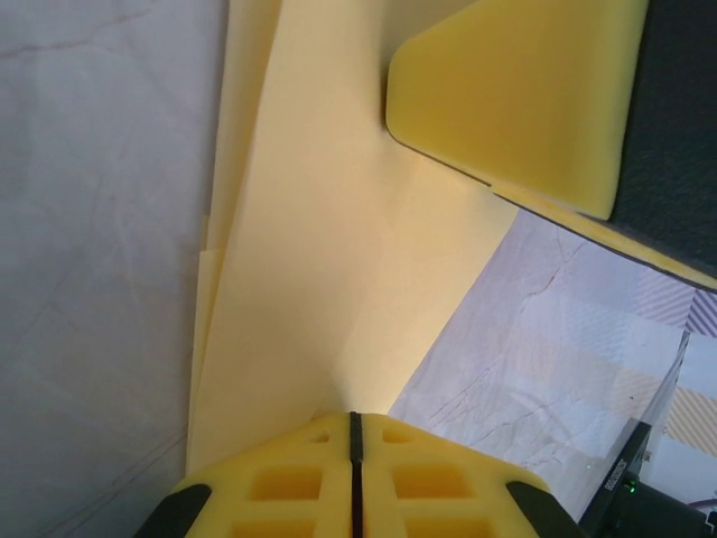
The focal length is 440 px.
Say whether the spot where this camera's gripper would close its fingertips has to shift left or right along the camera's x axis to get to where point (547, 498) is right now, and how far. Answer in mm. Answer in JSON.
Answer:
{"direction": "right", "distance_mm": 26}

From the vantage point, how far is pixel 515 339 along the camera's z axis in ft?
0.497

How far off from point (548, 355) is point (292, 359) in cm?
13.8

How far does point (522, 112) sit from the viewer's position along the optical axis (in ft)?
0.193

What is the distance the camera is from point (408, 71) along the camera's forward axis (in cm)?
7.1

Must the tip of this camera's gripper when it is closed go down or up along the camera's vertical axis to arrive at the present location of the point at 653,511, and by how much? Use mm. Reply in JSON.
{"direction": "down", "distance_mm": 162}

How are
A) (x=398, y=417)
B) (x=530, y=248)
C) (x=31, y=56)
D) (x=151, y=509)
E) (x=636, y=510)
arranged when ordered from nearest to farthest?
1. (x=31, y=56)
2. (x=151, y=509)
3. (x=398, y=417)
4. (x=530, y=248)
5. (x=636, y=510)

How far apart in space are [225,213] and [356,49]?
3.5cm

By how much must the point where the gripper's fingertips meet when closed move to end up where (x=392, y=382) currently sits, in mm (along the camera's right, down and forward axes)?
(9, -9, 11)

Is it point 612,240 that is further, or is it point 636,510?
point 636,510

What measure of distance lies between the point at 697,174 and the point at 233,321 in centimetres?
6.5

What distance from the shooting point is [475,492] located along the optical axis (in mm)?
61

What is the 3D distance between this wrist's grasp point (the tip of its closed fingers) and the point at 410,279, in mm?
36

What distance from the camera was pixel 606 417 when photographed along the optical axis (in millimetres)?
308

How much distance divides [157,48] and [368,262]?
0.051 meters

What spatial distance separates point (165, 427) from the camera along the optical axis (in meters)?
0.064

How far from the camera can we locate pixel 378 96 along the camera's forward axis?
3.06 inches

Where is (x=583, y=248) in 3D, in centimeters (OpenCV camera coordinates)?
(9.4, -0.9, 17.9)

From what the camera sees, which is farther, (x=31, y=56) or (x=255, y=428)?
(x=255, y=428)

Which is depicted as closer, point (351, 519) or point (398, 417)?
point (351, 519)

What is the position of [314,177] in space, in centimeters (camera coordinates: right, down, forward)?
(-0.6, -1.5, 7.2)

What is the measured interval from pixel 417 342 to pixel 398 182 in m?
0.041

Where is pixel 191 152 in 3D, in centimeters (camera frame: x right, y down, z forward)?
(-2.1, -1.5, 5.7)

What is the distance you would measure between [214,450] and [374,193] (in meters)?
0.053

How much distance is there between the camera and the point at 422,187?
0.093 metres

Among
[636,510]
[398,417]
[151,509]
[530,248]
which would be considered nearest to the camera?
[151,509]

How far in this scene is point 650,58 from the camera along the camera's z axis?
0.166 ft
